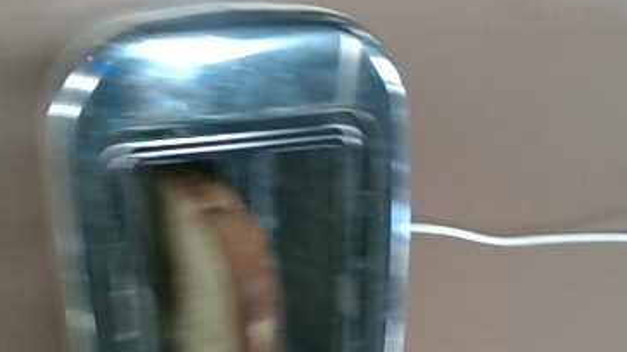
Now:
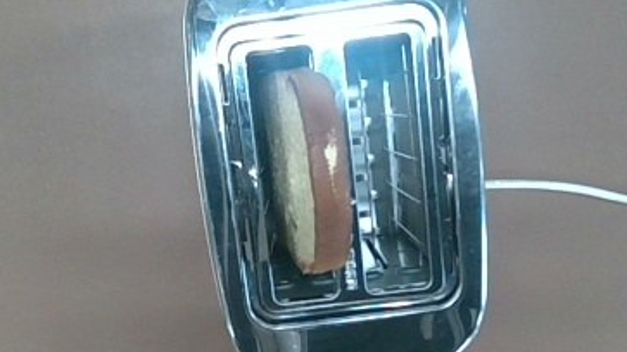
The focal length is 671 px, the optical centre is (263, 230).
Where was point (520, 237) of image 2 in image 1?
hidden
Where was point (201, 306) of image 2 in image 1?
out of view
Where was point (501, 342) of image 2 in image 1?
out of view
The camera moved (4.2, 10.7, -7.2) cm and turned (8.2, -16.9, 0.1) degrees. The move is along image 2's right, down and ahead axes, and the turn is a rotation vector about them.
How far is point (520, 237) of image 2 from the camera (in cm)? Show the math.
Match in image 1: hidden, so can't triangulate
Depth ≈ 55.4 cm
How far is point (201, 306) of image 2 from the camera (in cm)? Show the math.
Match in image 1: out of view, so can't triangulate
Depth ≈ 57.0 cm
